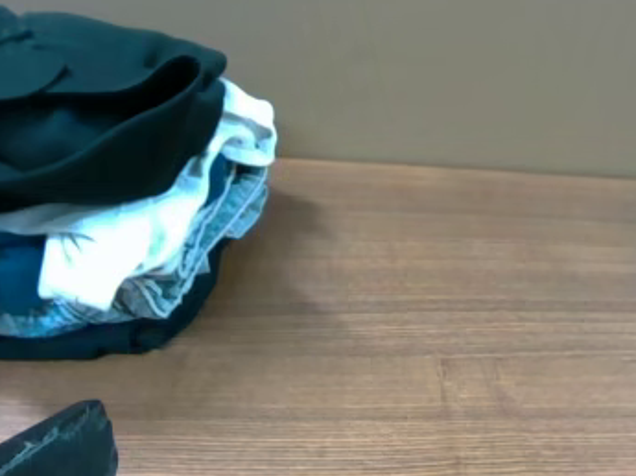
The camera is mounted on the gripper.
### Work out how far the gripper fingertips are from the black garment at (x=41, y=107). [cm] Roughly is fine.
29 cm from the fingertips.

